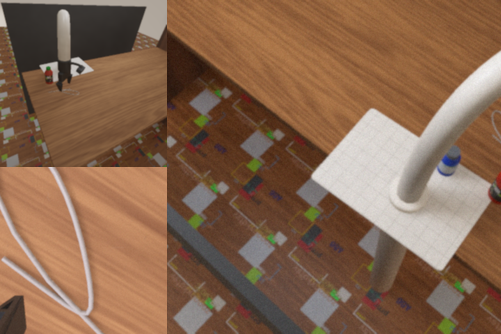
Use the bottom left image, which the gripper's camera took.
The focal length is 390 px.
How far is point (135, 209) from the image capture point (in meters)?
0.22

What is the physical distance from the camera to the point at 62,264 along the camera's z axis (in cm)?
23.4

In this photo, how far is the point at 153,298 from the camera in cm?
23.7

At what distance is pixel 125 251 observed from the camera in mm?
227

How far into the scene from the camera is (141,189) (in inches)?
8.36

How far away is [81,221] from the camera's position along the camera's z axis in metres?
0.22
